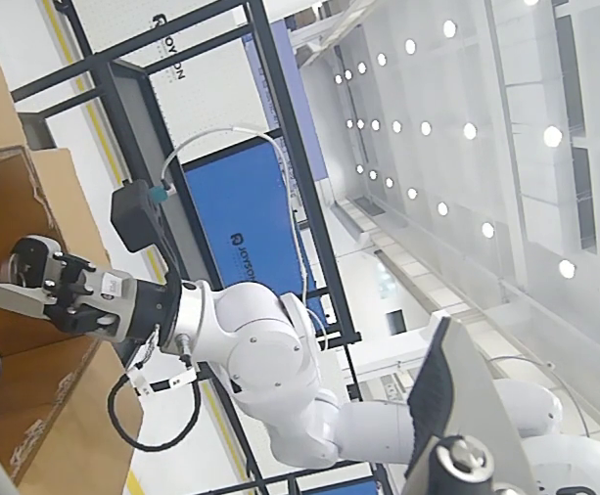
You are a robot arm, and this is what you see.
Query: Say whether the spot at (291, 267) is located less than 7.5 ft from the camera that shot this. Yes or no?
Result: no
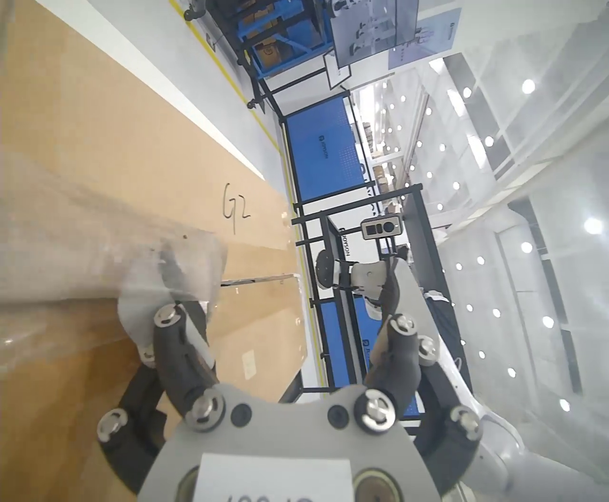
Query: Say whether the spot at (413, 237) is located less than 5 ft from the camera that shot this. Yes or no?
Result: yes
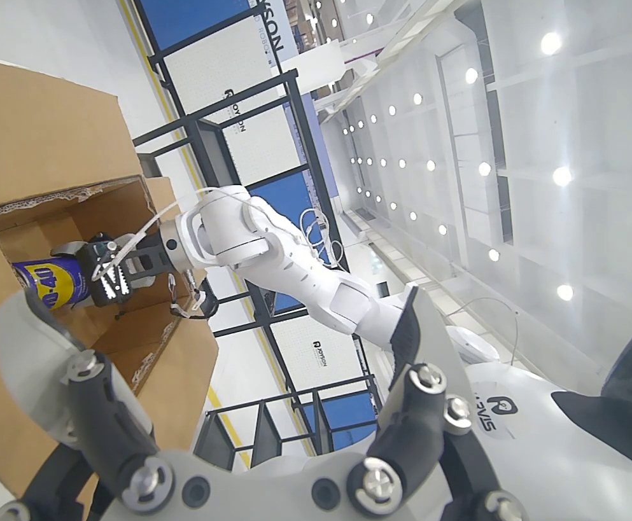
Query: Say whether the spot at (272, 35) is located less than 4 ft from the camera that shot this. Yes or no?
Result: no
